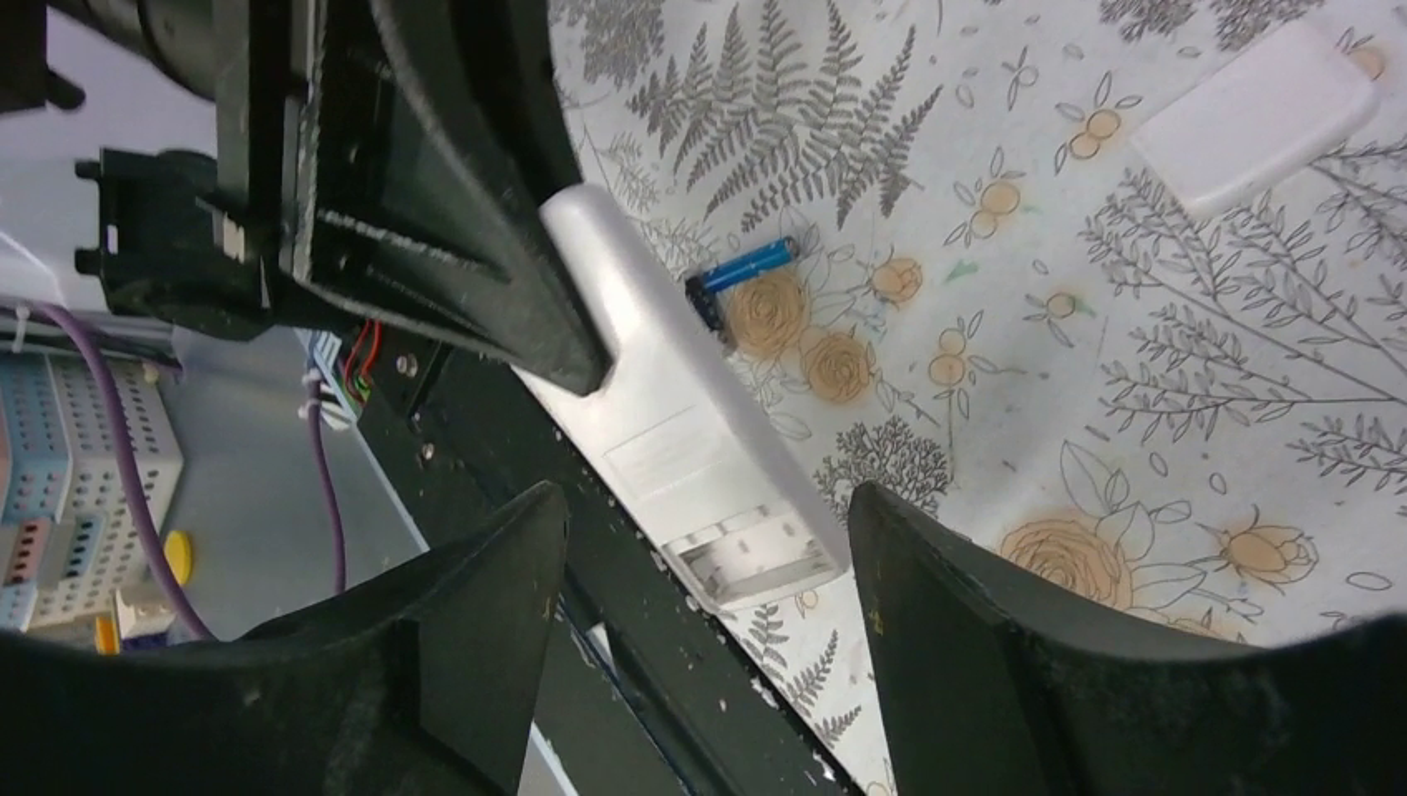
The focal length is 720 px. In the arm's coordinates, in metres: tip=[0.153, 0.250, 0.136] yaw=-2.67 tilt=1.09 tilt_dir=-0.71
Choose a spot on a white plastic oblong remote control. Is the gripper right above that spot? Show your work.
White plastic oblong remote control: pixel (671, 431)
Where the gripper would land: (930, 482)
Gap right in the image: about -0.037 m
Gap up in the image: about 0.015 m
Image right, in the arm's axes = (cos(yaw), sin(yaw)) = (cos(-2.67), sin(-2.67)) = (-0.891, -0.454)
Image up, in the arm's axes = (-sin(yaw), cos(yaw)) = (0.454, -0.891)
Move = gap right * image right + gap up * image up = -0.037 * (-0.891, -0.454) + 0.015 * (0.454, -0.891) = (0.040, 0.003) m
Goal = tip + move = (0.153, 0.250) + (0.040, 0.003) = (0.193, 0.253) m
Length of the move = sqrt(0.040^2 + 0.003^2) = 0.040 m
Lined up (within 0.02 m)? 0.040 >= 0.02, so no
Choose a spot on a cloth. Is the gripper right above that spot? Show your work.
Cloth: pixel (1100, 368)
Where the gripper would land: (930, 482)
Gap right in the image: about 0.055 m
Gap up in the image: about 0.036 m
Image right, in the arm's axes = (cos(yaw), sin(yaw)) = (cos(-2.67), sin(-2.67)) = (-0.891, -0.454)
Image up, in the arm's axes = (-sin(yaw), cos(yaw)) = (0.454, -0.891)
Move = gap right * image right + gap up * image up = 0.055 * (-0.891, -0.454) + 0.036 * (0.454, -0.891) = (-0.033, -0.057) m
Goal = tip + move = (0.153, 0.250) + (-0.033, -0.057) = (0.120, 0.193) m
Length of the move = sqrt((-0.033)^2 + (-0.057)^2) = 0.066 m
Lined up (within 0.02 m)? 0.066 >= 0.02, so no
